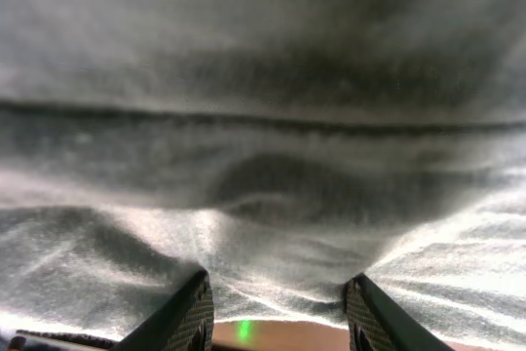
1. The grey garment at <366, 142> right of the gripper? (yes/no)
Yes.
